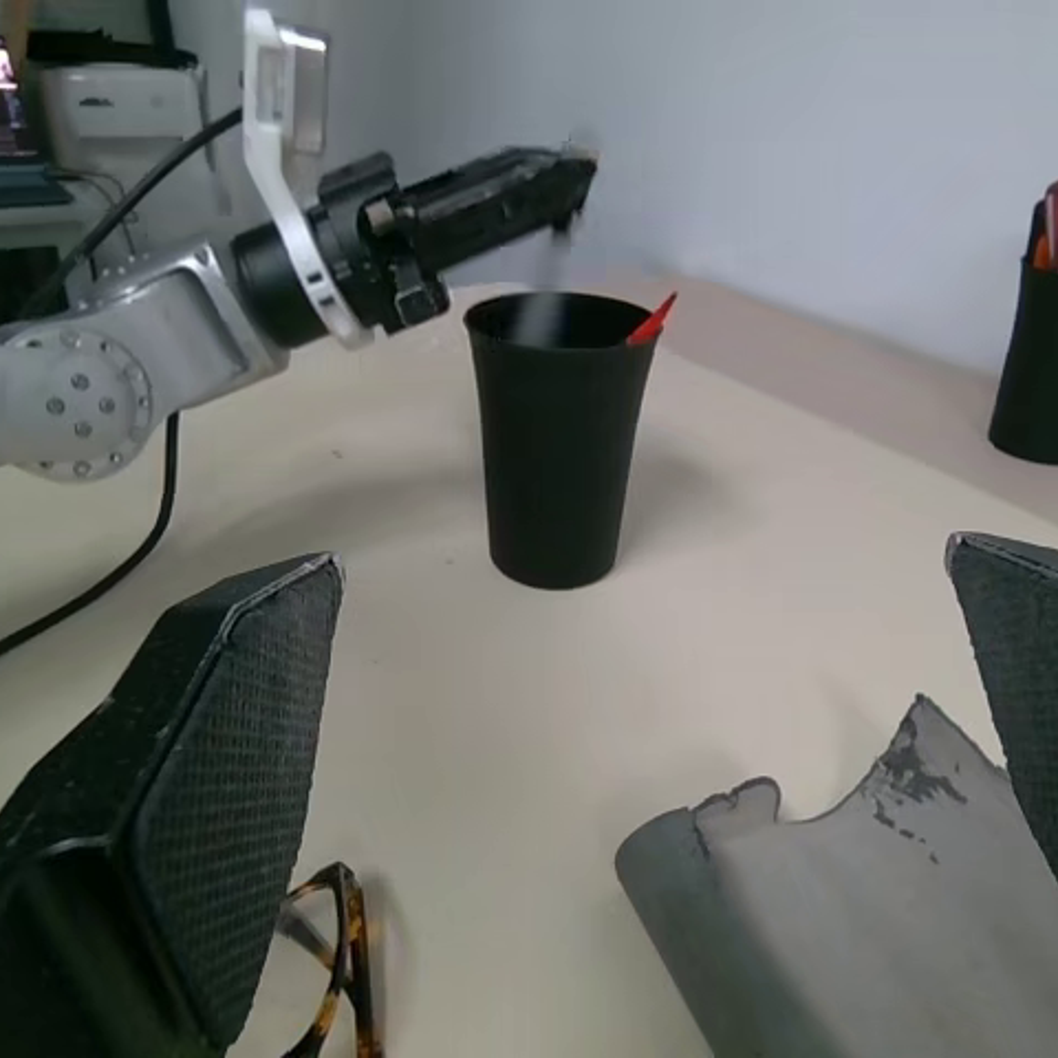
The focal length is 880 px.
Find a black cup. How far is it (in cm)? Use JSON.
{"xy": [567, 441], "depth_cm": 34.7}
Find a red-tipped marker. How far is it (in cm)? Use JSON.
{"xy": [651, 329], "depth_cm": 34.7}
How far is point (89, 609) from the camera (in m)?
0.36
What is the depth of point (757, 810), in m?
0.27
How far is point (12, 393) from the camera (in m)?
0.28
